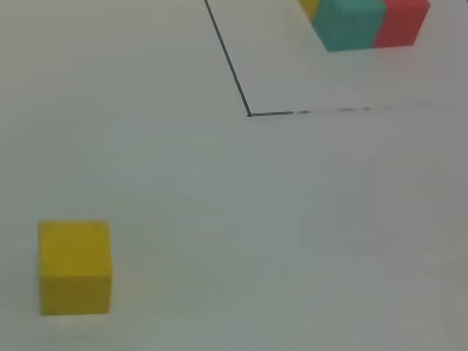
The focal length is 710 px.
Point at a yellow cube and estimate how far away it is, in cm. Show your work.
Position in the image: (73, 248)
Endpoints: (75, 221), (75, 313)
Apparent span = 313 - 221 = 92 px
Real span ≈ 5.4 cm
Distance = focal length · real span / apparent span = 710 · 5.4 / 92 = 41.7 cm
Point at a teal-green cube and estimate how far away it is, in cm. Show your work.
Position in the image: (346, 21)
Endpoints: (313, 21), (382, 21)
Apparent span = 382 - 313 = 69 px
Real span ≈ 5.5 cm
Distance = focal length · real span / apparent span = 710 · 5.5 / 69 = 56.6 cm
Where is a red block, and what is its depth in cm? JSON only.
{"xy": [404, 14], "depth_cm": 58.0}
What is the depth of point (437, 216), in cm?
49.7
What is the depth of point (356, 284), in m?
0.456
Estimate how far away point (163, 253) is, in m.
0.456
